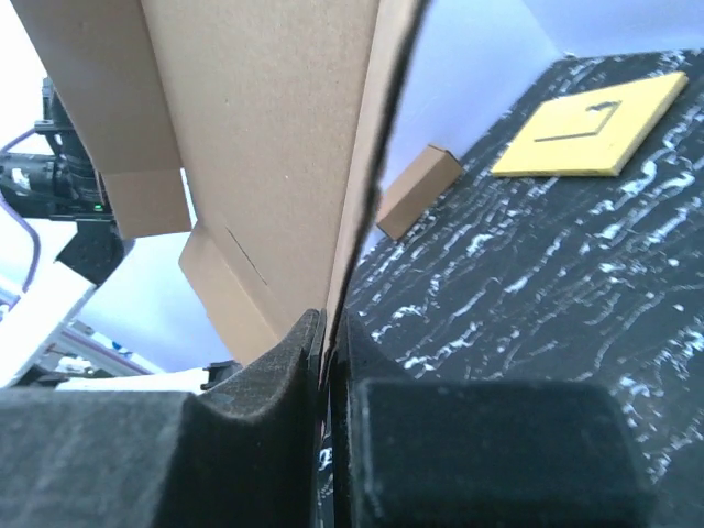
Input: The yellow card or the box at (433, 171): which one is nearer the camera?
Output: The yellow card.
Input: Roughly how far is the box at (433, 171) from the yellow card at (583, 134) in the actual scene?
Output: About 261 millimetres.
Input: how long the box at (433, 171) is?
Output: About 180 millimetres.
